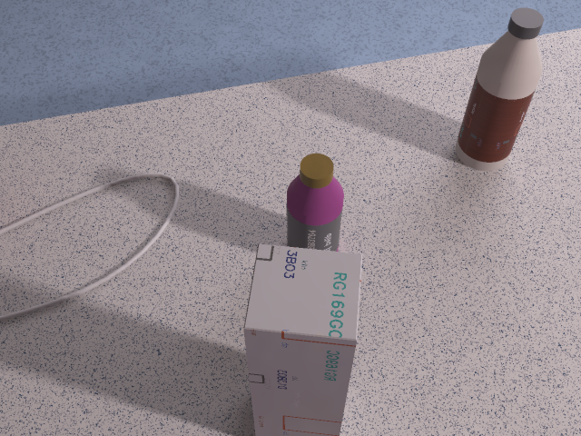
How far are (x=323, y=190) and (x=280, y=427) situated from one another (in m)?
0.206

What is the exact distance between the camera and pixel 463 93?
2.814ft

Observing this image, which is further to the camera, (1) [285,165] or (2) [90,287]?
(1) [285,165]

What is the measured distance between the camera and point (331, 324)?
430 mm

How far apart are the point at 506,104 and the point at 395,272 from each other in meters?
0.202

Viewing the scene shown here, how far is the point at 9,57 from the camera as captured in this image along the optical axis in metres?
1.931

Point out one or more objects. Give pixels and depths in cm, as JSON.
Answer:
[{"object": "bottle", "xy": [501, 94], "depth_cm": 69.2}]

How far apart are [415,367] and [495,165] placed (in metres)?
0.263

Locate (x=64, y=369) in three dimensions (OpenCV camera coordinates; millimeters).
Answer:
(-209, 140, 645)

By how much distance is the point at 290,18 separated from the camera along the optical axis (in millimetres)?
2033

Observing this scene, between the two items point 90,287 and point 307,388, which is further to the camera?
point 90,287

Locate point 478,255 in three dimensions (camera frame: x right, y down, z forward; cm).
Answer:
(19.4, 3.9, 71.9)

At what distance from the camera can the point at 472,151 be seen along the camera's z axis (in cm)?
76.9

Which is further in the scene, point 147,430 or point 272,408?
point 147,430

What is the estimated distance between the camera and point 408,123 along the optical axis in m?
0.828

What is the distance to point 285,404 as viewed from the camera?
525 millimetres

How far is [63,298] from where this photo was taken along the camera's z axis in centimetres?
68.3

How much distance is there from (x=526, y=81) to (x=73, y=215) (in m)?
0.485
